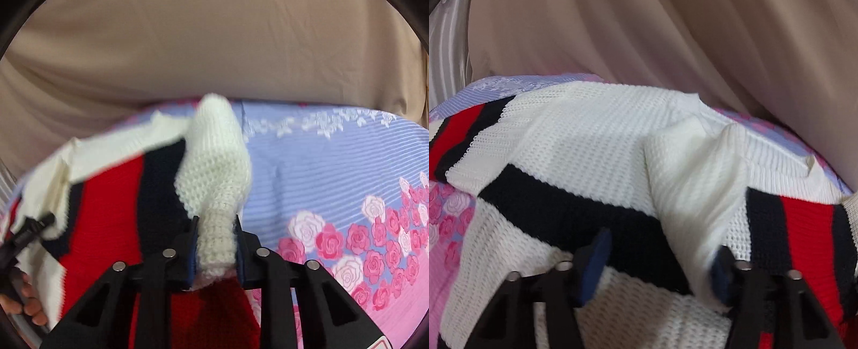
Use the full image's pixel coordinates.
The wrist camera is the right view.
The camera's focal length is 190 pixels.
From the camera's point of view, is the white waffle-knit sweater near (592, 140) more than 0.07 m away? Yes
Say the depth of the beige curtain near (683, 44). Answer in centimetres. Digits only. 24
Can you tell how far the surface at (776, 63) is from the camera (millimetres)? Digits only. 172
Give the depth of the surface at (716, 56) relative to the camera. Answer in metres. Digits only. 0.24
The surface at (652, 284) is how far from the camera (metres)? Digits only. 0.09
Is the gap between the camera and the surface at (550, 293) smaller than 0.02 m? No
